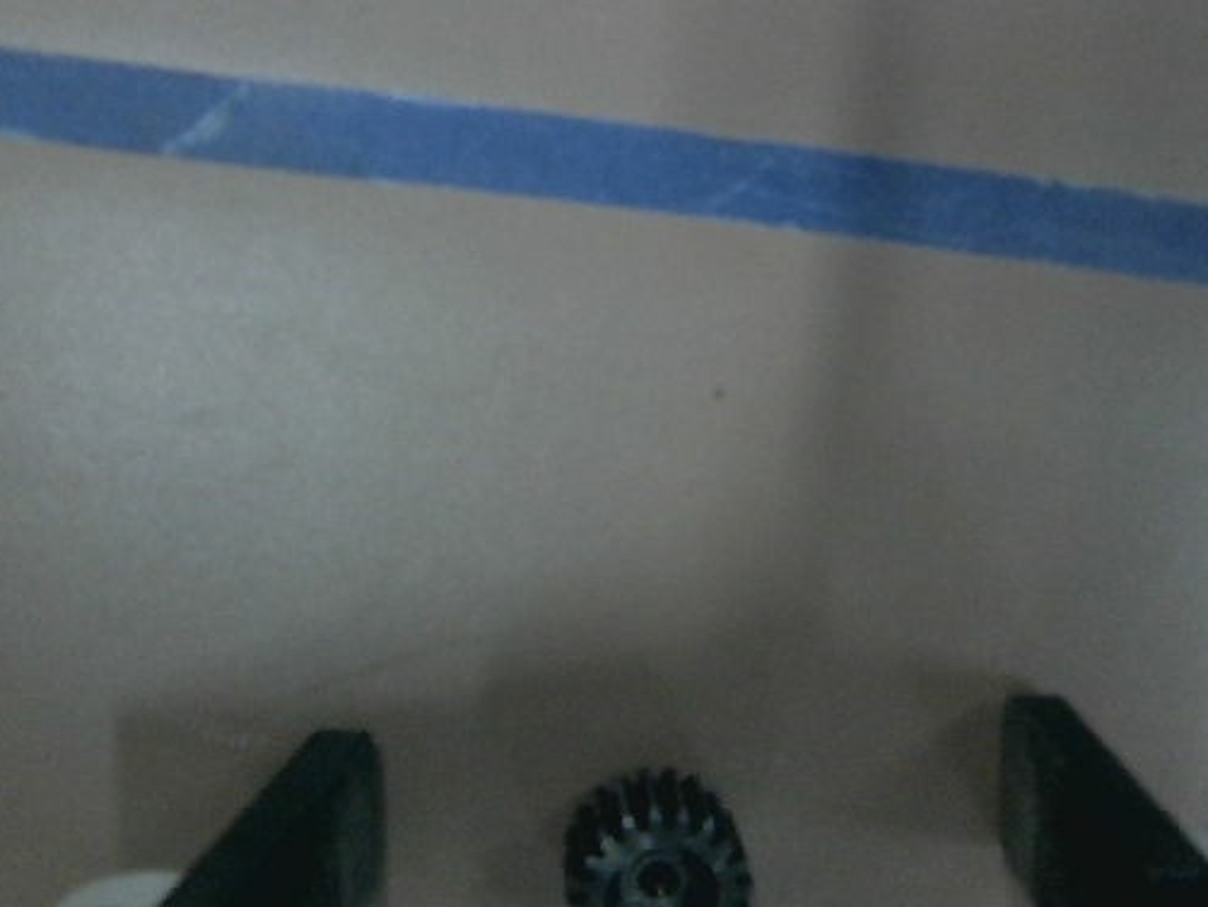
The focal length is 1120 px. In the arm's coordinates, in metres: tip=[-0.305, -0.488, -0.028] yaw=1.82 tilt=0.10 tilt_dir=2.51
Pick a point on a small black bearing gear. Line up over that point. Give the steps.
Small black bearing gear: pixel (654, 847)
Where the gripper would land: (674, 733)
Error right in the image ≈ -0.007 m
Error up in the image ≈ -0.002 m
Image right, in the arm's axes = (cos(yaw), sin(yaw)) = (cos(1.82), sin(1.82)) = (-0.247, 0.969)
Image up, in the arm's axes = (-sin(yaw), cos(yaw)) = (-0.969, -0.247)
Move = error right × image right + error up × image up = -0.007 × (-0.247, 0.969) + (-0.002) × (-0.969, -0.247) = (0.004, -0.006) m
New position = tip + move = (-0.305, -0.488) + (0.004, -0.006) = (-0.301, -0.494) m
Distance to move = √(0.004² + (-0.006)²) = 0.007 m
Lined up already (within 0.02 m)? 0.007 < 0.02, so yes
